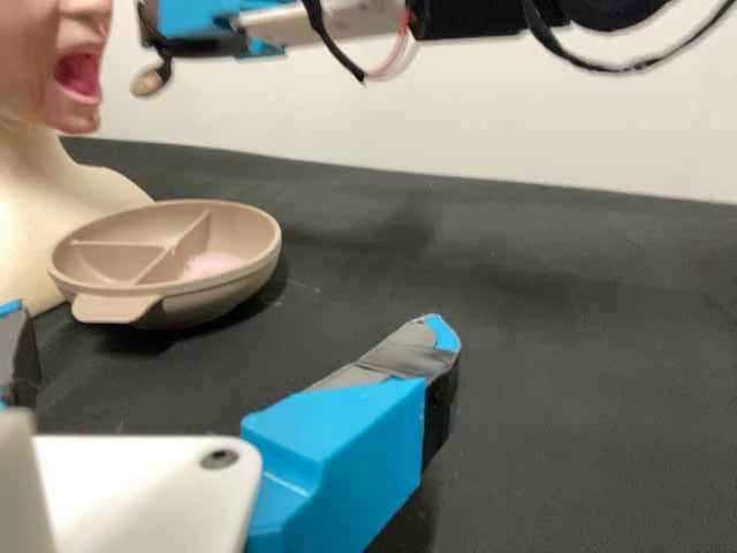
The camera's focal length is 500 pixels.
**Distance of the spot at pixel (288, 74) from the lens? Report lengths in centimetres. Reply in plain English.**
Looking through the camera, the spot at pixel (288, 74) is about 69.3cm away.

**Measure the spot at pixel (229, 16) to the tan divided bowl near (225, 289), straight line. Report lengths in centimetres. Reply in plain English.**
The vector from the spot at pixel (229, 16) to the tan divided bowl near (225, 289) has a length of 19.7cm.

**Distance from the spot at pixel (577, 241) to the spot at pixel (123, 135)? Report lengths in centimetres. Reply in plain English.**
Straight-line distance, the spot at pixel (123, 135) to the spot at pixel (577, 241): 72.2cm.

